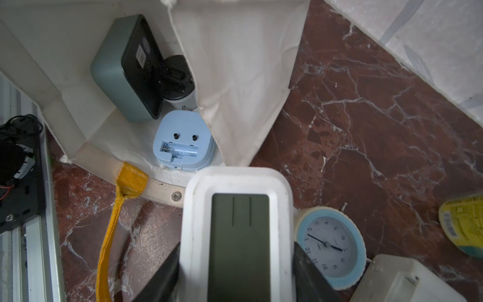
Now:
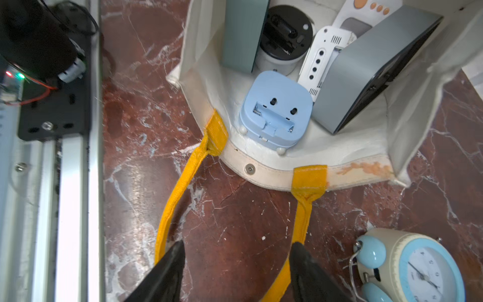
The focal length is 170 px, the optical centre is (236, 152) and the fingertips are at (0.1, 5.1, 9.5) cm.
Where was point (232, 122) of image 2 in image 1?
[153, 163]
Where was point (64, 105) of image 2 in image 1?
[21, 197]
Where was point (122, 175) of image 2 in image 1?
[73, 236]
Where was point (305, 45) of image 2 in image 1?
[192, 81]
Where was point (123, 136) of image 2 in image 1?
[71, 204]
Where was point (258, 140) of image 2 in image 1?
[178, 170]
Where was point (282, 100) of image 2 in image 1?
[183, 132]
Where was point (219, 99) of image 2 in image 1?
[129, 151]
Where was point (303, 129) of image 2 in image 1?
[206, 150]
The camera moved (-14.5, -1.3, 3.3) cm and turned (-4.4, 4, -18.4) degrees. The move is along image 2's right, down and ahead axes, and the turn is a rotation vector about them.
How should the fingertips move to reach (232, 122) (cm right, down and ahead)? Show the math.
Same point in image 1: (153, 163)
Lens distortion: small
Without the rotation = (153, 163) rotated by (4.4, -4, 18.4) degrees = (141, 121)
Shift in x = 141 − 232 = -91 px
Pixels from centre = 141 − 236 = -95 px
Depth = (focal length × move right − pixels from centre × move ahead) / shift = (170 × (-14.5) − (-95) × 3.3) / (-91) = (-2465 − (-313.5)) / (-91) = -2151.5 / (-91) = 23.6 cm
Right of the camera ≈ -0.5 cm
Down from the camera ≈ -3.8 cm
From the fingertips = (right, down, depth) − fingertips = (-0.5, -3.8, 23.6) − (0.1, 5.1, 9.5) = (-0.6, -8.9, 14.1) cm
Between the fingers? no
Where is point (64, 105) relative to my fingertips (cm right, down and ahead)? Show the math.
Same point in image 1: (21, 197)
Lens distortion: small
Without the rotation = (21, 197) rotated by (4.4, -4, 18.4) degrees = (-14, 109)
Shift in x = -14 − 64 = -78 px
Pixels from centre = -14 − 236 = -250 px
Depth = (focal length × move right − pixels from centre × move ahead) / shift = (170 × (-14.5) − (-250) × 3.3) / (-78) = (-2465 − (-825)) / (-78) = -1640 / (-78) = 21.0 cm
Right of the camera ≈ -21.3 cm
Down from the camera ≈ -5.4 cm
From the fingertips = (right, down, depth) − fingertips = (-21.3, -5.4, 21.0) − (0.1, 5.1, 9.5) = (-21.4, -10.5, 11.5) cm
Between the fingers? no
